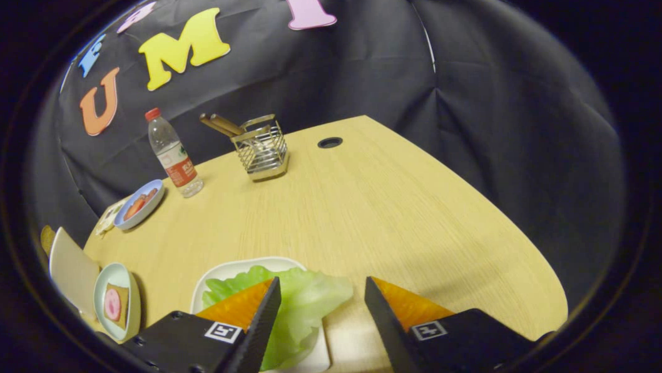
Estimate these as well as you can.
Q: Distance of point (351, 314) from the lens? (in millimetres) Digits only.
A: 135
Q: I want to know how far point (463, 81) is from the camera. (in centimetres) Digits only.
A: 45.8
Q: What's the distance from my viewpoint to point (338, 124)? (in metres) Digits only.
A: 0.555
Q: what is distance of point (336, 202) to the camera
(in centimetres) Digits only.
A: 27.4
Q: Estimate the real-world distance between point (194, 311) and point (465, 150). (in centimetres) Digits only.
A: 84.2
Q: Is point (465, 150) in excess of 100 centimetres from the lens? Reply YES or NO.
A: NO
